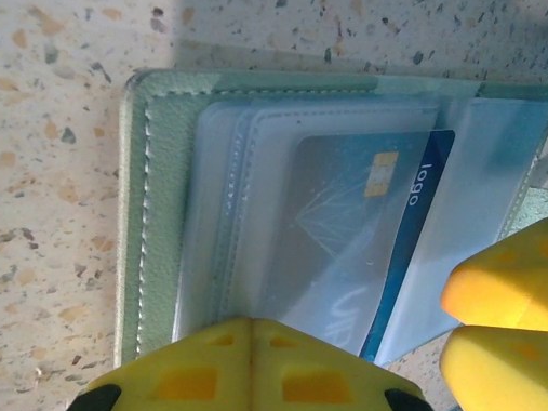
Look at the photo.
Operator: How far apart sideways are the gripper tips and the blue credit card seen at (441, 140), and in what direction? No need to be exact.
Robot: right 5 cm
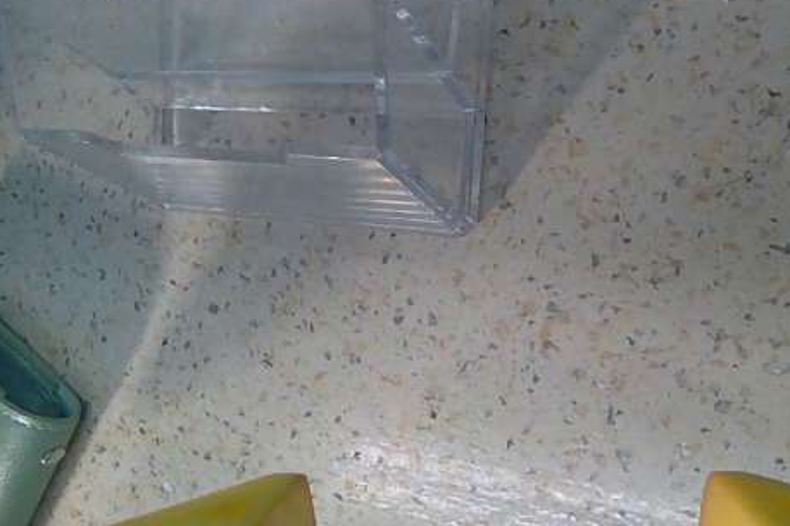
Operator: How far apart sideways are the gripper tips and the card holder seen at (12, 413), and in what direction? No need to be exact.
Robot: left 16 cm
